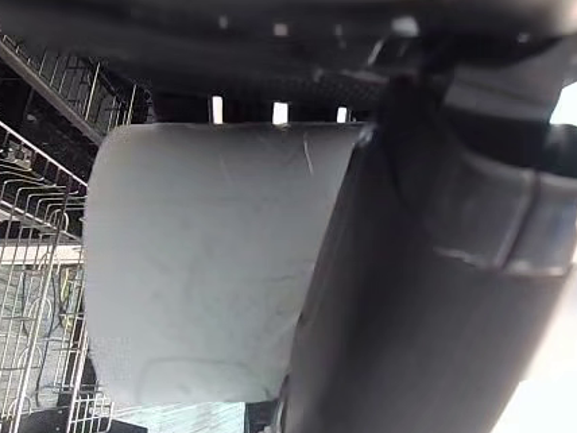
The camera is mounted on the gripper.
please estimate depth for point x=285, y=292 8.6 cm
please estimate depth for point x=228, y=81 7.3 cm
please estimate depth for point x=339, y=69 5.9 cm
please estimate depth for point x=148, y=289 8.9 cm
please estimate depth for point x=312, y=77 6.4 cm
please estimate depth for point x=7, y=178 53.5 cm
